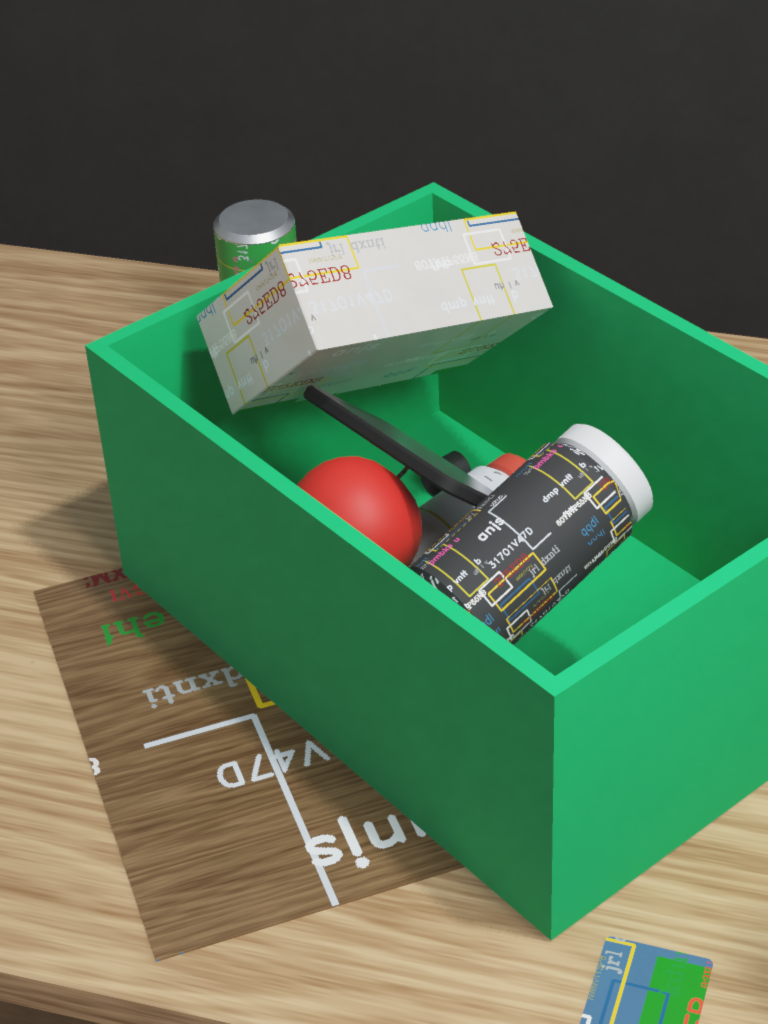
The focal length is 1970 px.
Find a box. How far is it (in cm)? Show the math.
Location: (371, 309)
Edge pixels: (205, 339), (538, 272)
Size in the image = √((538 − 205)² + (339 − 272)²) = 340 px
True size ≈ 19.6 cm
Distance = focal length × true size ÷ size in the image = 1970 × 19.6 ÷ 340 = 113.6 cm
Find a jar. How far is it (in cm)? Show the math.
Location: (540, 532)
Edge pixels: (461, 606), (625, 452)
Size in the image = √((625 − 461)² + (606 − 452)²) = 225 px
True size ≈ 11.7 cm
Distance = focal length × true size ÷ size in the image = 1970 × 11.7 ÷ 225 = 102.4 cm
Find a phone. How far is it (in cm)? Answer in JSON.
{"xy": [401, 447], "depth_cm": 103.6}
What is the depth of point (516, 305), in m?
1.127
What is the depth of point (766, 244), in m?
1.564
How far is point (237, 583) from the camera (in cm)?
108.9
